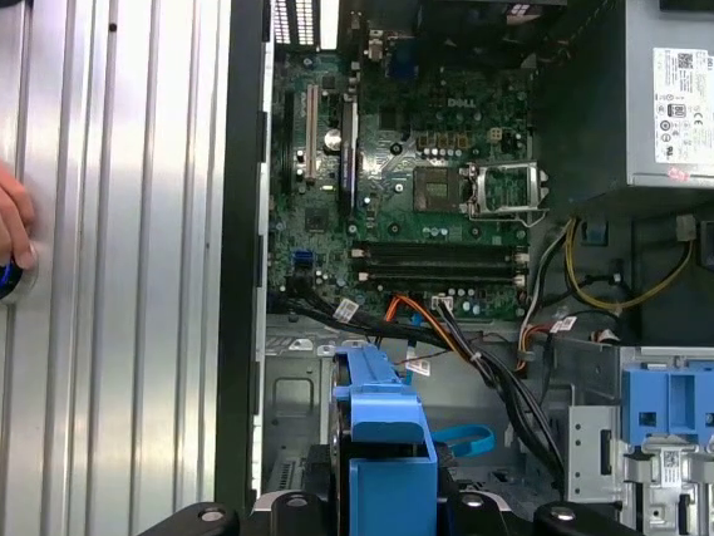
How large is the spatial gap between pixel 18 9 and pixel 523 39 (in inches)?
18.40

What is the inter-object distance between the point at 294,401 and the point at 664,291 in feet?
1.102

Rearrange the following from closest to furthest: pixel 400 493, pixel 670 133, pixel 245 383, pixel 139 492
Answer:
pixel 400 493, pixel 245 383, pixel 670 133, pixel 139 492

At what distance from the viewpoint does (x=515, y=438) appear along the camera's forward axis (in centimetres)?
41.4

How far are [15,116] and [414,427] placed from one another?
51.5 centimetres

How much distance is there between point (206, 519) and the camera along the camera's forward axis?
0.339 ft

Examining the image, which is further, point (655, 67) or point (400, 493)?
point (655, 67)

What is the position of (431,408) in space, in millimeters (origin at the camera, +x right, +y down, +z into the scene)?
(70, 133, 470)

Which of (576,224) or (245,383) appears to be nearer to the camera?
(245,383)

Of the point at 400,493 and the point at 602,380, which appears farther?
the point at 602,380

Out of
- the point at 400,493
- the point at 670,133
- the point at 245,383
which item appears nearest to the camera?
the point at 400,493

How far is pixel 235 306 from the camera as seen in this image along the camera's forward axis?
11.45 inches

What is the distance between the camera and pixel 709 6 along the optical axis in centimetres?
33.9

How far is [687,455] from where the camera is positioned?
1.042ft

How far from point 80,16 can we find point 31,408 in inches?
14.76

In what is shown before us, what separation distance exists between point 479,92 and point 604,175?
0.537ft

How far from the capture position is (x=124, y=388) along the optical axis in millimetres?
452

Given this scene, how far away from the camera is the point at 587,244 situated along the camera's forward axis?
48.1cm

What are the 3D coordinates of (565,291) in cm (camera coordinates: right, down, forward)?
(19.8, 2.3, 47.7)

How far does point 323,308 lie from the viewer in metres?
0.392

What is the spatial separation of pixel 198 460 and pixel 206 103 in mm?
337

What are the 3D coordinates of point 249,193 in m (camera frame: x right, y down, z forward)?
(-0.064, -0.044, 0.296)

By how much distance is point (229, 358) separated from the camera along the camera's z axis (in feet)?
0.946
